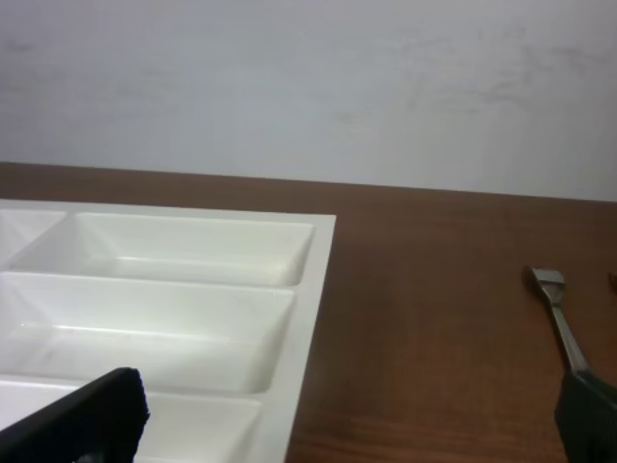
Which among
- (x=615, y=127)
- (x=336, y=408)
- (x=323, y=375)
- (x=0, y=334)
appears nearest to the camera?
(x=336, y=408)

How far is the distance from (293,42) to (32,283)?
40.0 centimetres

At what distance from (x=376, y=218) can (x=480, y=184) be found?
18.2 cm

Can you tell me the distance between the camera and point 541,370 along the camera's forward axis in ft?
1.021

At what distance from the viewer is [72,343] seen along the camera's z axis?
360 millimetres

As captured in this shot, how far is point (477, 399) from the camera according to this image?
29.2 cm

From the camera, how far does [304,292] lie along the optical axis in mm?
318

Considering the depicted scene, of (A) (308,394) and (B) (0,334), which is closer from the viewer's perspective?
(A) (308,394)

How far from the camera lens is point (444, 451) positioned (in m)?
0.261

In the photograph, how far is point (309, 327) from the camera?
0.286 meters

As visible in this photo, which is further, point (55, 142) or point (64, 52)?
point (55, 142)

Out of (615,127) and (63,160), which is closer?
(615,127)

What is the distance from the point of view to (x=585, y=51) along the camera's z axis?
494 millimetres

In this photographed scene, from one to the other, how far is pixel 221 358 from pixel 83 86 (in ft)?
1.634

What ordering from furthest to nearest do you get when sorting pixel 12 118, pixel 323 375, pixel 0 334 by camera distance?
pixel 12 118 > pixel 0 334 > pixel 323 375

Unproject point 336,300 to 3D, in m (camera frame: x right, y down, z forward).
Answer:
(0.026, 0.063, 0.394)

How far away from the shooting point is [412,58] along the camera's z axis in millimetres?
539

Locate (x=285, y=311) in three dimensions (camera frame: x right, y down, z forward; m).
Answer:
(-0.016, 0.061, 0.335)

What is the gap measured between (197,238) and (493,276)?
0.298 meters

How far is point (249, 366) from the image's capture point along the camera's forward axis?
1.083 feet

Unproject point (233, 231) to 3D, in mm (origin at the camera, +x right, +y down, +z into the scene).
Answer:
(-72, 0, 433)

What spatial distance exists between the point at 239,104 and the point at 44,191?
291 mm

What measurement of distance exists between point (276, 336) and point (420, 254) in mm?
195
